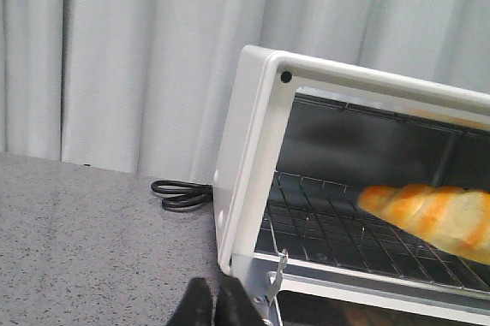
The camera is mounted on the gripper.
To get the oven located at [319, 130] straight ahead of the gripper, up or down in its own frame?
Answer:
It's down in the gripper's frame.
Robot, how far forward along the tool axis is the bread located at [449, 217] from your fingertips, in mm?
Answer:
That'd be 209 mm.
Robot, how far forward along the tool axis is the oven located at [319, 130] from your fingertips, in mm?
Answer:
That'd be 412 mm.
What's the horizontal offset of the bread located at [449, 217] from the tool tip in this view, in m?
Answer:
I'd say 0.189 m right.
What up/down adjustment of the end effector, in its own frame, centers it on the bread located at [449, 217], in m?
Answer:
Move 0.069 m down.
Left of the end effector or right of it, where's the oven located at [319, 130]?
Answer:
Right for the oven located at [319, 130].
